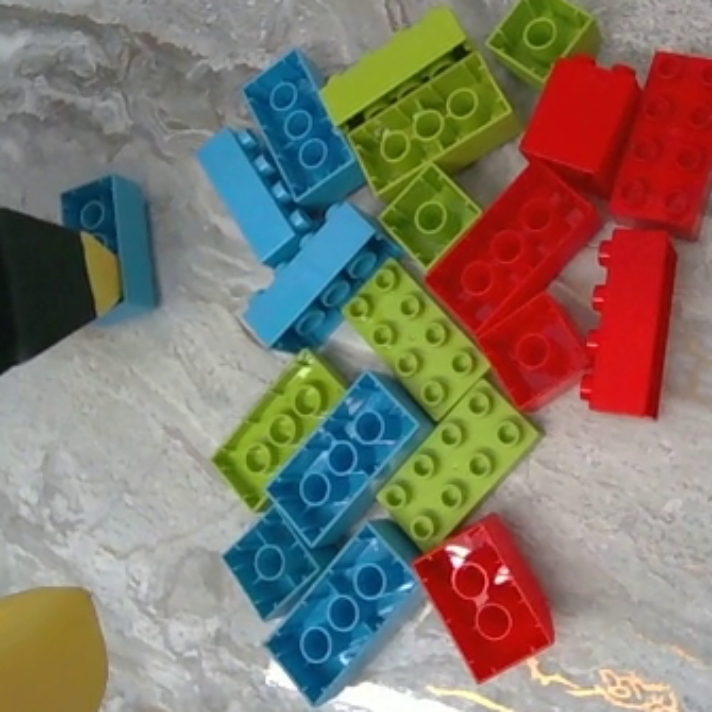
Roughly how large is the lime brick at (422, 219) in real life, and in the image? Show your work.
True size ≈ 3.2 cm
Opposite edges: (400, 242), (457, 185)
Size in pixels = √((457 − 400)² + (242 − 185)²) = 81 px
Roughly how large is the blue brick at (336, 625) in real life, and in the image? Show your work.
True size ≈ 6.7 cm
Opposite edges: (291, 676), (411, 543)
Size in pixels = √((411 − 291)² + (676 − 543)²) = 179 px
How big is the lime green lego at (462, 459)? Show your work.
True size ≈ 6.2 cm
Opposite edges: (402, 524), (512, 407)
Size in pixels = √((512 − 402)² + (524 − 407)²) = 161 px
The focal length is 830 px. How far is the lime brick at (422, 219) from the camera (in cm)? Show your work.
Distance from the camera = focal length × true size / size in pixels = 830 × 3.2 / 81 = 32.8 cm
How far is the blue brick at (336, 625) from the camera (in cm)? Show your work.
Distance from the camera = focal length × true size / size in pixels = 830 × 6.7 / 179 = 31.1 cm
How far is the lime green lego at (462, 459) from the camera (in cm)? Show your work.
Distance from the camera = focal length × true size / size in pixels = 830 × 6.2 / 161 = 32.0 cm
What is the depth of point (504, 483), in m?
0.316
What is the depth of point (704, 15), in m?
0.324
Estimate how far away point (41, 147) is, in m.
0.429
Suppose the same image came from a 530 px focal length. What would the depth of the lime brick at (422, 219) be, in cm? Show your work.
Distance from the camera = focal length × true size / size in pixels = 530 × 3.2 / 81 = 20.9 cm
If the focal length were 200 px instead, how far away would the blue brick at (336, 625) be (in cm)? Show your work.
Distance from the camera = focal length × true size / size in pixels = 200 × 6.7 / 179 = 7.5 cm
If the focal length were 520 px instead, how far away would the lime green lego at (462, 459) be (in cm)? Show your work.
Distance from the camera = focal length × true size / size in pixels = 520 × 6.2 / 161 = 20.0 cm
